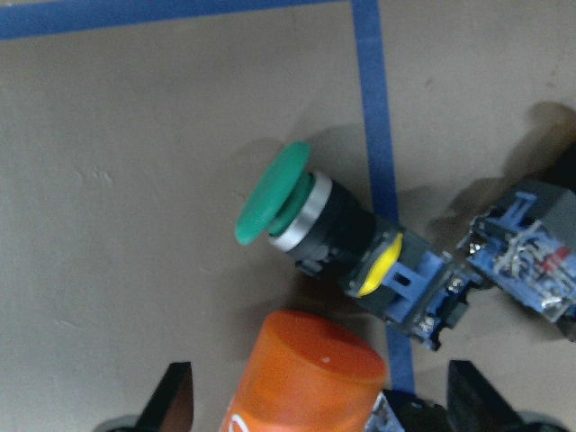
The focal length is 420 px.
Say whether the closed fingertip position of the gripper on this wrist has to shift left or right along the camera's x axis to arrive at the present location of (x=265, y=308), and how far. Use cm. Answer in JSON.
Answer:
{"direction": "left", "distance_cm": 2.2}

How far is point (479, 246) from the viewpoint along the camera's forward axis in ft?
0.53

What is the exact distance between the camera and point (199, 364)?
16.6 centimetres

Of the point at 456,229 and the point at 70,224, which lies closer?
the point at 70,224

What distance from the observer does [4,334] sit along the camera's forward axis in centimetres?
15.4

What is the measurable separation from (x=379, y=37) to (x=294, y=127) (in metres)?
0.04

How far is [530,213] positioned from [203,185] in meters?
0.12

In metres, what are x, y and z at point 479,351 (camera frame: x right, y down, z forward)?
(0.082, 0.059, 0.181)

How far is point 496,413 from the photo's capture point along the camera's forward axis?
0.11 metres

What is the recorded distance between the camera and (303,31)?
0.485ft

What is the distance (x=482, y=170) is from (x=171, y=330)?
0.14m

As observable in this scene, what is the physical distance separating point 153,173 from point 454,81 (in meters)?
0.12

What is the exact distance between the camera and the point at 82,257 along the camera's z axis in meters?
0.15

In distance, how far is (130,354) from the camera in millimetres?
161

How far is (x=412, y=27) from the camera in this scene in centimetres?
15.3

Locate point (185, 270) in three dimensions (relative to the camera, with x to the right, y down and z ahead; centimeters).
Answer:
(-4.0, 2.1, 15.8)

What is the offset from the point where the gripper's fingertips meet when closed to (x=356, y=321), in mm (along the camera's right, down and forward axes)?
(15, -15, 11)

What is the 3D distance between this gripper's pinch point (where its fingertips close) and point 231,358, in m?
0.04

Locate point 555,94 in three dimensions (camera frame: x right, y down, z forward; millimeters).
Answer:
(105, -48, 165)

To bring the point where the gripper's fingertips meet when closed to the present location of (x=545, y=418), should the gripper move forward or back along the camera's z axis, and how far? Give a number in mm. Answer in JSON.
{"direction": "forward", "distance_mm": 27}

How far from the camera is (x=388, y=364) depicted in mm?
176

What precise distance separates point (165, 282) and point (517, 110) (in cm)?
15.3

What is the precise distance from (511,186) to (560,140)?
0.091 ft
